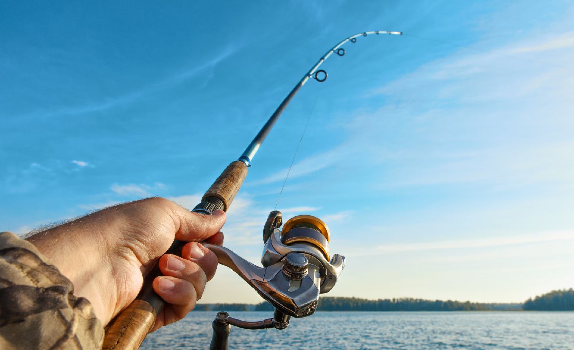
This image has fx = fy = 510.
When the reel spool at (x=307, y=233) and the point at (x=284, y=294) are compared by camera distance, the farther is the reel spool at (x=307, y=233).
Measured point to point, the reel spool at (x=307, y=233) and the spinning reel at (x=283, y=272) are 0.068 m apart.
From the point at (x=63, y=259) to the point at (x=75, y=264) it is 0.014 m.
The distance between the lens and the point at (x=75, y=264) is 0.394 m.
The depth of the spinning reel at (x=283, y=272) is 0.486 m.
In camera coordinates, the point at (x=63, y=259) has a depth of 0.382 m.
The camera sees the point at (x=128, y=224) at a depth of 0.461 m.
